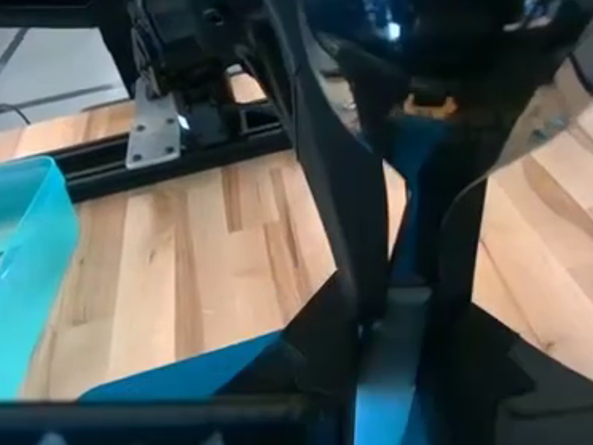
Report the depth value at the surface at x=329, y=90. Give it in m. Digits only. 0.067
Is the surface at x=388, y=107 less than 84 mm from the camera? Yes.
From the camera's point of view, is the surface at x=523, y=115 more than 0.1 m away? No.
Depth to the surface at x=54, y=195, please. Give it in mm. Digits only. 421
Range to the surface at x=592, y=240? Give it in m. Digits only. 0.346
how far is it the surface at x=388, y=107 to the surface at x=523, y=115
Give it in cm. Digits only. 1.7
